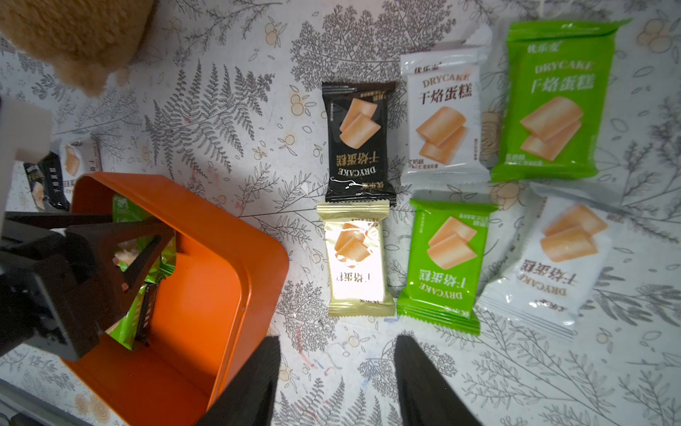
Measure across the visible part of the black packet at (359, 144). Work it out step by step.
True size ≈ 4.2 cm
Edge pixels: (328, 144), (387, 144)
Size in the image = 387 - 328 = 59 px
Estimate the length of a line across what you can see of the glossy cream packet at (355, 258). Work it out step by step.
True size ≈ 8.1 cm
Edge pixels: (352, 202), (359, 315)
Size in the image = √((359 - 352)² + (315 - 202)²) = 113 px
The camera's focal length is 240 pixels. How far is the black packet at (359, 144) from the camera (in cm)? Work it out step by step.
Depth = focal length × true size / size in the image = 240 × 4.2 / 59 = 17.1 cm
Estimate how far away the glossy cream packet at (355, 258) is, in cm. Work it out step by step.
Depth = focal length × true size / size in the image = 240 × 8.1 / 113 = 17.2 cm
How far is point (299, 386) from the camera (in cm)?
22.2
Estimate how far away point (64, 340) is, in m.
0.147
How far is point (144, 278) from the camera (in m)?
0.198
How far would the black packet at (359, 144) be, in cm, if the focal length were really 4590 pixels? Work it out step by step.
Depth = focal length × true size / size in the image = 4590 × 4.2 / 59 = 326.7 cm
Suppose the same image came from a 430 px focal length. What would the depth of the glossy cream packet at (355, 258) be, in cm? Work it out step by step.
Depth = focal length × true size / size in the image = 430 × 8.1 / 113 = 30.8 cm
